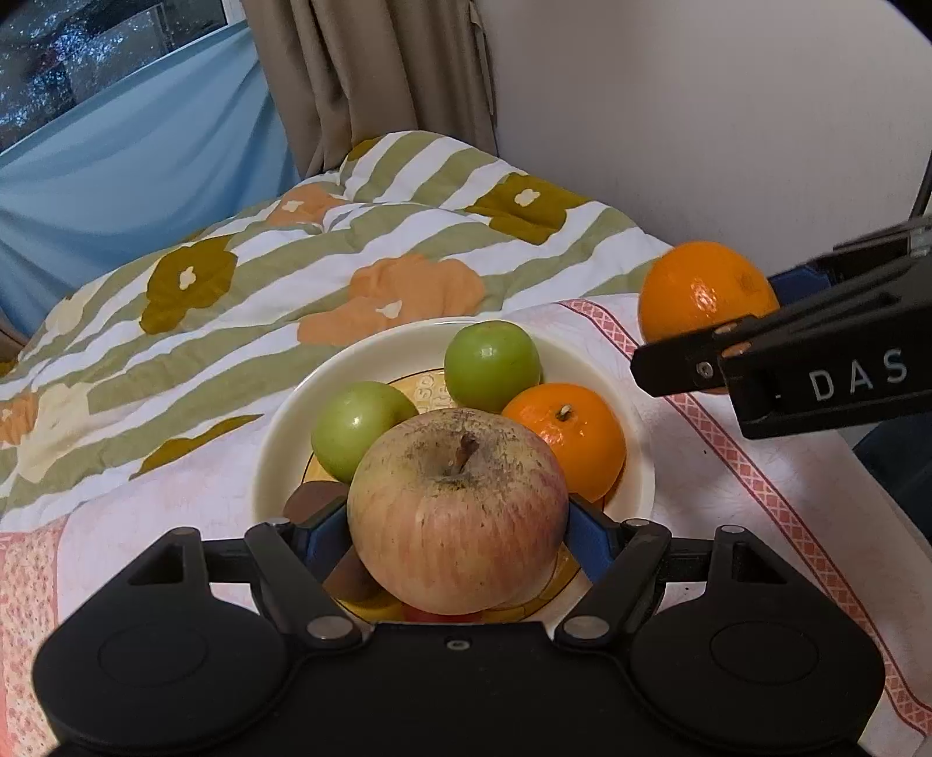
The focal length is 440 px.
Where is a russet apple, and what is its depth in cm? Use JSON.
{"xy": [461, 507], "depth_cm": 11.1}
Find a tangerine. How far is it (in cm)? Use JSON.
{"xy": [568, 437], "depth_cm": 17.4}
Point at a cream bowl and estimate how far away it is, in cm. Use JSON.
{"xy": [632, 466], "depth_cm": 18.8}
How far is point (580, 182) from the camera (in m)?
1.003
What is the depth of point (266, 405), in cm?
52.4
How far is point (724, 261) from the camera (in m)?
0.123
